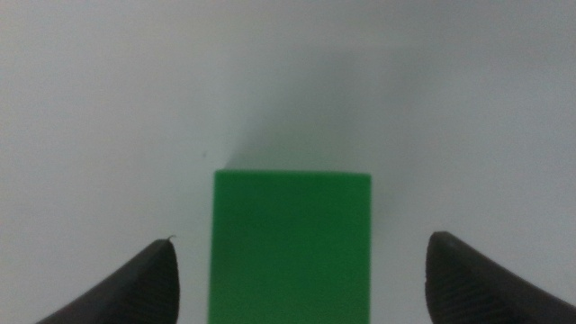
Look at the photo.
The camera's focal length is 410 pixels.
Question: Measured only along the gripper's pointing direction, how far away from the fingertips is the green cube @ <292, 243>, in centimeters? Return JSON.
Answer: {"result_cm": 1.2}

